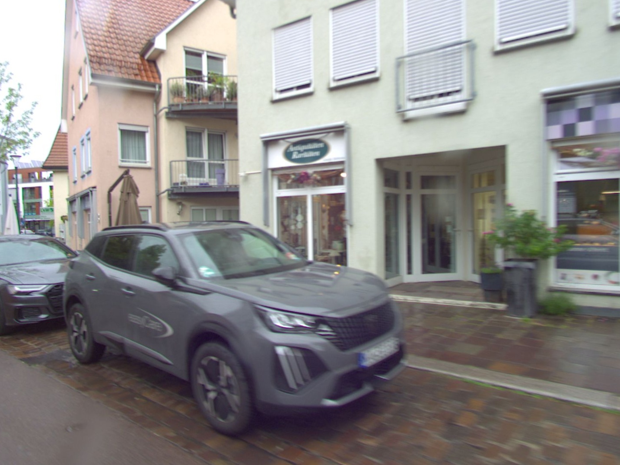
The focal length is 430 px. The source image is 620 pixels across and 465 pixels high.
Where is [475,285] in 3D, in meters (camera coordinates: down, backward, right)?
(1.01, -8.71, 3.25)

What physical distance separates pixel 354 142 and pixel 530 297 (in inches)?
145

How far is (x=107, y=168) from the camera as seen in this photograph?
1411cm

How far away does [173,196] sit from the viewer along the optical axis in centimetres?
1480

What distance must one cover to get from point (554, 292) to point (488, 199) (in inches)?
163

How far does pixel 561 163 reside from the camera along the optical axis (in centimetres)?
626

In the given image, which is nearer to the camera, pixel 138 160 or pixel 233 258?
pixel 233 258

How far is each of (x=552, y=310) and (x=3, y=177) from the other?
63.6 metres

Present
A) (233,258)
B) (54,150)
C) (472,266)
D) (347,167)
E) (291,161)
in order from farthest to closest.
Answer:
(54,150), (472,266), (291,161), (347,167), (233,258)

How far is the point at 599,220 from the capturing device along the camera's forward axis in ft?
30.1

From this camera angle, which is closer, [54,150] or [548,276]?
[548,276]

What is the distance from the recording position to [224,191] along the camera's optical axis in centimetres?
1452

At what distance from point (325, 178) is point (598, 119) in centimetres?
419

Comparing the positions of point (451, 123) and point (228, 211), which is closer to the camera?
point (451, 123)

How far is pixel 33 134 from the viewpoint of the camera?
11.5 m

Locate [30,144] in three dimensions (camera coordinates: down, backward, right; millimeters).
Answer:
(-2371, -11449, -7737)

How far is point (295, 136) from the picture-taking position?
8.36m

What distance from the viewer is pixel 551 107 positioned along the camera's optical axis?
6.21 meters

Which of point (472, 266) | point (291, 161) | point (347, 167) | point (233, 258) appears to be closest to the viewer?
point (233, 258)

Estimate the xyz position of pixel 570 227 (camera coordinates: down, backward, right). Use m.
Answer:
(-0.06, -6.03, 3.51)

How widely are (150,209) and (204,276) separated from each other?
1044cm

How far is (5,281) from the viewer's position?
6088mm

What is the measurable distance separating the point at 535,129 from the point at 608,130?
82 cm
